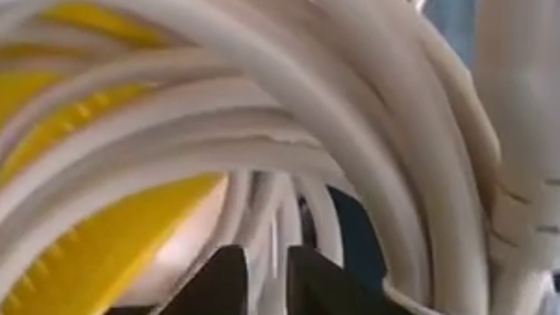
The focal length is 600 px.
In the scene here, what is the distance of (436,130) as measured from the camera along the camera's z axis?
0.101 metres

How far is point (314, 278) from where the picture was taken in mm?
90

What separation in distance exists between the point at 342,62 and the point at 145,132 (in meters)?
0.051

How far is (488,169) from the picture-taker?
0.107 meters

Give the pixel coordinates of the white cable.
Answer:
(401, 214)

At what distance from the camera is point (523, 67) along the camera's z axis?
0.089 meters

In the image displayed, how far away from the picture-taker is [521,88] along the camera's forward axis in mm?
90

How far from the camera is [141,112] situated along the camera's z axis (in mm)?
130

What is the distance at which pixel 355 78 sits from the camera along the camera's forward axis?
0.340ft

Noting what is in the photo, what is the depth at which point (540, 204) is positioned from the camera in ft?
0.327

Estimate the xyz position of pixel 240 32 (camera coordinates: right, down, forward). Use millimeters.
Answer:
(-7, -21, 100)

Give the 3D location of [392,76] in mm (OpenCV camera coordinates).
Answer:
(18, -13, 100)

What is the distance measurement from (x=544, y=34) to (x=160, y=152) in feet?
0.262
